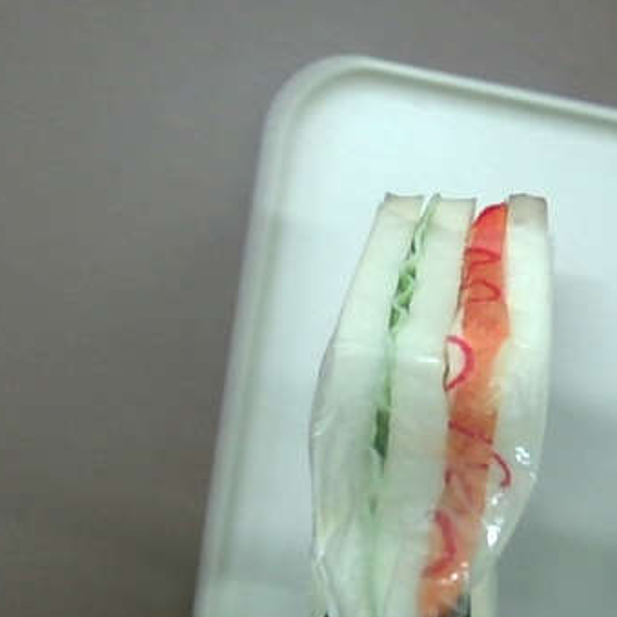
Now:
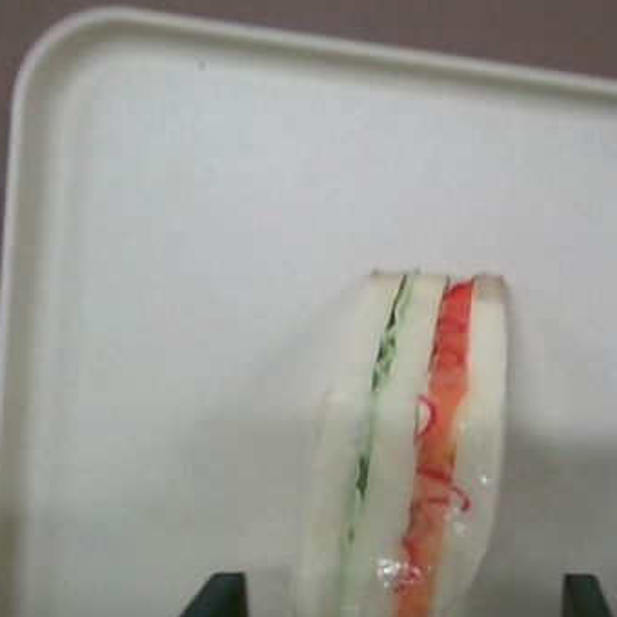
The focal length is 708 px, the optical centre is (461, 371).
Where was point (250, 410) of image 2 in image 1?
hidden
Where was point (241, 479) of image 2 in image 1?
hidden
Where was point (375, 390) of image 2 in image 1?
moved
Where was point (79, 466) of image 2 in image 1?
[294, 429]
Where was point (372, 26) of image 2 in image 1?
[566, 82]
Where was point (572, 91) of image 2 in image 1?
out of view
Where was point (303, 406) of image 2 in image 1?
hidden
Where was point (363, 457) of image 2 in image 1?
moved
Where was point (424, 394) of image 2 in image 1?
moved
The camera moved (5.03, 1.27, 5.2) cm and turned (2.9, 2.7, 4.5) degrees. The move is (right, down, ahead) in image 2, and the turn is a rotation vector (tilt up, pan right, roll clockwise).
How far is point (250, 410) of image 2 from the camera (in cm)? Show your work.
Match in image 1: hidden, so can't triangulate
Depth by eye ≈ 24.6 cm
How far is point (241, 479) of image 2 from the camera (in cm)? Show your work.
Match in image 1: hidden, so can't triangulate
Depth by eye ≈ 24.8 cm
